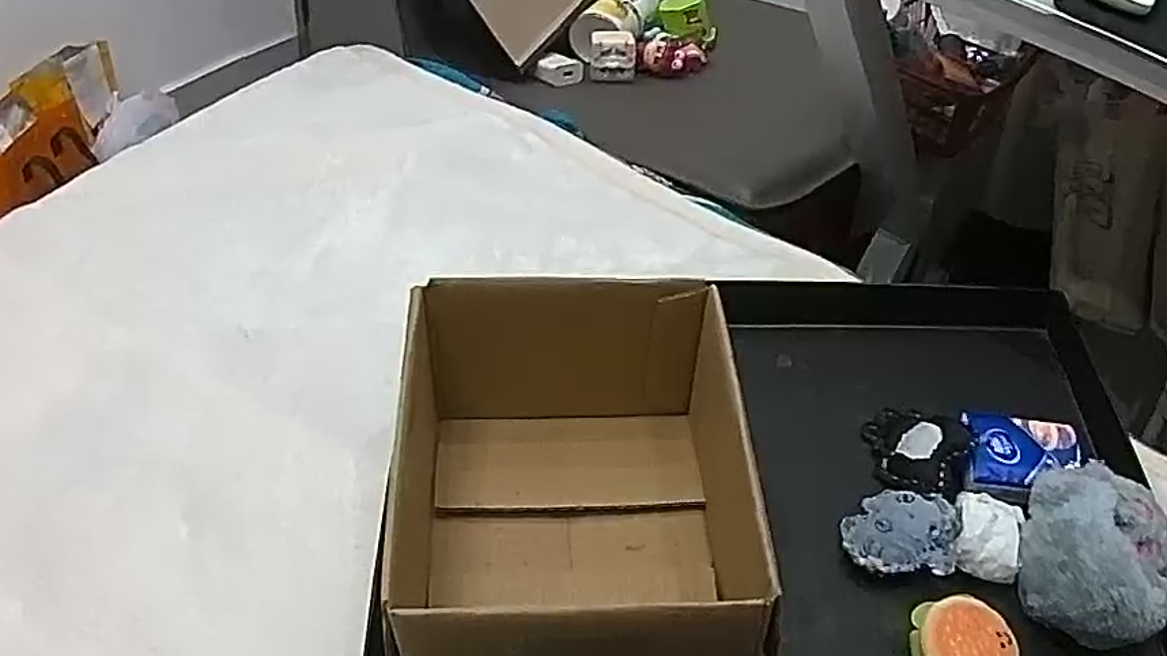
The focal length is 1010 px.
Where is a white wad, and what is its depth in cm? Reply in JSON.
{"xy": [990, 534], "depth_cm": 50.6}
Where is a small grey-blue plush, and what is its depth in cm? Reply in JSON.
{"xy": [899, 534], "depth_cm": 51.4}
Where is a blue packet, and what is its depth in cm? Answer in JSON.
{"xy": [1018, 452], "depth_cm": 55.0}
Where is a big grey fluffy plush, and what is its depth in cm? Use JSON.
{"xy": [1106, 558], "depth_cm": 45.8}
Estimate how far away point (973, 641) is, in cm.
45.8
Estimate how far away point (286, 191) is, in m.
0.737
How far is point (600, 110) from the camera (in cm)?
90.4
